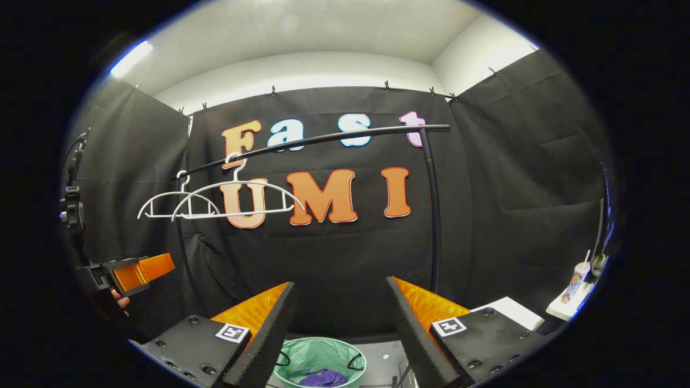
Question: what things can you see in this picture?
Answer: there are white hangers on a black rail, colourful letters on a black curtain, a green basket with purple cloth in it, a white cup on the right, and the gripper's jaws.

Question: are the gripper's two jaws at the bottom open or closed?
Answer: they're open, with a gap between them.

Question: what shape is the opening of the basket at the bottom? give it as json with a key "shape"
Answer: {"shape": "round"}

Question: In three-dimensional space, how far apart are the rail near (x=322, y=140) and the spot at (x=267, y=201)? Roughly is fine.
Answer: I'd say 75 cm.

